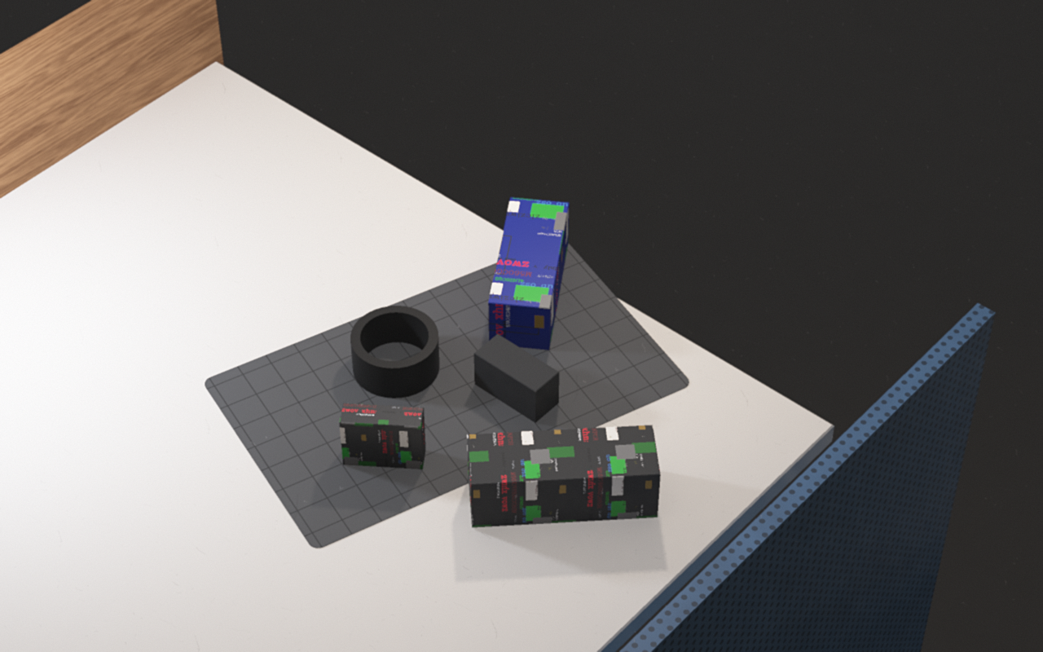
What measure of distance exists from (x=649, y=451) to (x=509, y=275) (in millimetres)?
302

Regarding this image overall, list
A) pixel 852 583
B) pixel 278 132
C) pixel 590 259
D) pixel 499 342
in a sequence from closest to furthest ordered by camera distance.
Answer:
pixel 852 583 → pixel 499 342 → pixel 278 132 → pixel 590 259

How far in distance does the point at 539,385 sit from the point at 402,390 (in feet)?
0.518

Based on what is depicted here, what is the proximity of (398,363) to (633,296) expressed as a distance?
4.058 ft

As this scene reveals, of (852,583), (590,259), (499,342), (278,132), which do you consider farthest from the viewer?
(590,259)

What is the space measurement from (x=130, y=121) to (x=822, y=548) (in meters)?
1.135

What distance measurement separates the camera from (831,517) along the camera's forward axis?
1.980 meters

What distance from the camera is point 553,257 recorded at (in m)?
2.407

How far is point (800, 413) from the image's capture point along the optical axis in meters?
2.330

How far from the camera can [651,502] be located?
7.234 feet

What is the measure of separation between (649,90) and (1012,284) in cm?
77.4

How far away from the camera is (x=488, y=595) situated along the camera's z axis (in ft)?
7.063

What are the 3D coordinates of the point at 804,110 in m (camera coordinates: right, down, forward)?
(0.513, -0.390, 3.851)

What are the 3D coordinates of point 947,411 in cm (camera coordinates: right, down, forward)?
(42.1, 8.5, 210.1)

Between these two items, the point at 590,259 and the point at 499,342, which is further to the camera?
the point at 590,259

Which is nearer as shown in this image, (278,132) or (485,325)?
(485,325)

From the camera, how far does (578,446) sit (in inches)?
86.70

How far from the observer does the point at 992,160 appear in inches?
147.67

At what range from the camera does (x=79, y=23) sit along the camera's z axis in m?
2.543

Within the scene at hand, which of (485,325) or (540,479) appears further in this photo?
(485,325)

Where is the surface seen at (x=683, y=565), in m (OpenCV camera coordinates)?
(0.166, 0.245, 2.180)

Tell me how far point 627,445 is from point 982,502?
115.7 cm

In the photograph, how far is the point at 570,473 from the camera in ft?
7.136
